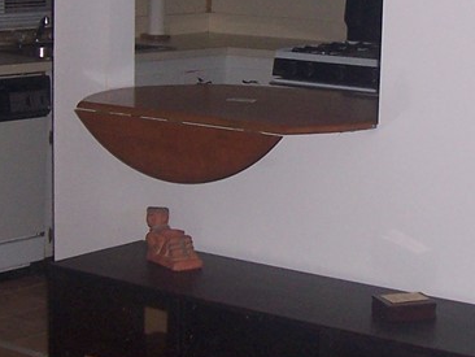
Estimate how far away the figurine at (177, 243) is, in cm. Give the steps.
Opposite edges: (168, 209), (168, 270)
True size ≈ 17.9 cm
Size in pixels = 270 − 209 = 61 px
Focal length ≈ 1330 px
Distance = focal length × true size / size in pixels = 1330 × 17.9 / 61 = 390.3 cm
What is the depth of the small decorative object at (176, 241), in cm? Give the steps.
Opposite edges: (167, 208), (167, 269)
True size ≈ 18.0 cm
Size in pixels = 269 − 208 = 61 px
Distance = focal length × true size / size in pixels = 1330 × 18.0 / 61 = 392.5 cm
